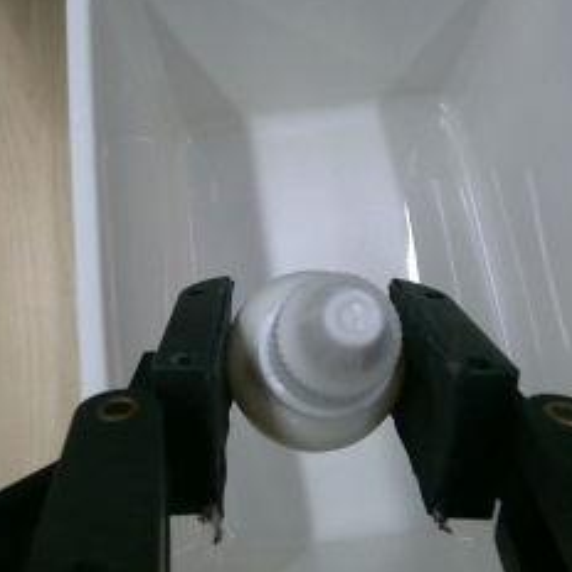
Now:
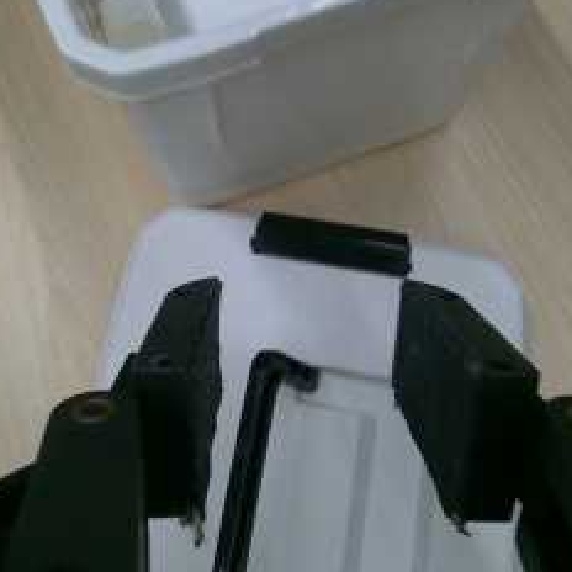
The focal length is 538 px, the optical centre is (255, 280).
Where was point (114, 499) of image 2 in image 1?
on the gripper
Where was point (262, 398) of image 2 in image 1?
moved
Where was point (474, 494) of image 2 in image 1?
on the gripper
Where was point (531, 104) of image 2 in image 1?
out of view
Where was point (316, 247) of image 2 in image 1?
out of view
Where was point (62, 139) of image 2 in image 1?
hidden
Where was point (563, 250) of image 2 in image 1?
out of view
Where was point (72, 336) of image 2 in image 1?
out of view
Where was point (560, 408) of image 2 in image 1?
on the gripper
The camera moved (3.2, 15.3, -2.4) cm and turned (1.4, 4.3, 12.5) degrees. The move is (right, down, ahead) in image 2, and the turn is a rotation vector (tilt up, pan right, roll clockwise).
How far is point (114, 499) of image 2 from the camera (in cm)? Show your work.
In image 1: it moves with the camera, so can't triangulate
Depth by eye: about 5.5 cm
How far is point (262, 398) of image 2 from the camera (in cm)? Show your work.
In image 1: it moved, so can't triangulate
Depth by eye: about 18.0 cm
